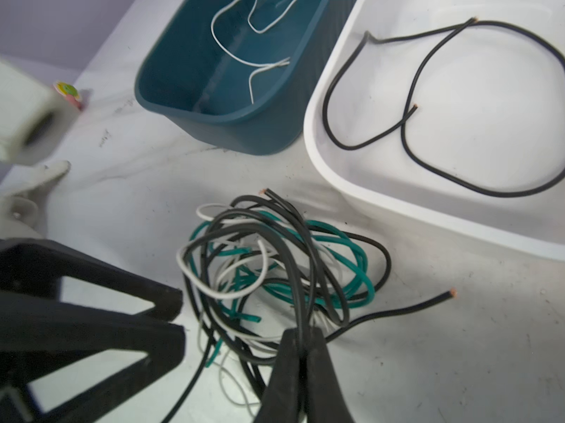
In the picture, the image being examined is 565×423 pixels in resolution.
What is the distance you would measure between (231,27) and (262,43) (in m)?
0.05

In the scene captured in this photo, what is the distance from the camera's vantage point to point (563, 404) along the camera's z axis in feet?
0.35

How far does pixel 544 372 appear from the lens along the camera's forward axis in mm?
114

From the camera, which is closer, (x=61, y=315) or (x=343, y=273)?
(x=61, y=315)

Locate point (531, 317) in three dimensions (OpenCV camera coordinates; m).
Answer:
(0.137, 0.054, 0.121)

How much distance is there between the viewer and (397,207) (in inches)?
4.09

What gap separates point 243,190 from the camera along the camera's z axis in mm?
223

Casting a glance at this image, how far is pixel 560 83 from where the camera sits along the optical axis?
148 mm

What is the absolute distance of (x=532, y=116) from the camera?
0.15m

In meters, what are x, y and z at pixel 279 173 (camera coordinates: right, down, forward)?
(-0.001, -0.032, 0.213)

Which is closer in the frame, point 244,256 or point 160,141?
point 244,256

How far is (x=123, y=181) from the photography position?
0.955ft

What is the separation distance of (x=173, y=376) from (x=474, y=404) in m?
0.20

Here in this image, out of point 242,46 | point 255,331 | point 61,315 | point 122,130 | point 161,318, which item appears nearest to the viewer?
point 61,315

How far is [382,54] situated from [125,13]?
0.51 metres

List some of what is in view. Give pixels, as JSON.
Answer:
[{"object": "black strand", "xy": [299, 304]}]

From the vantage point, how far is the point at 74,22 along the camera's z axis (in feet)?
1.47

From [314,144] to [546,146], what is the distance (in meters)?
0.15
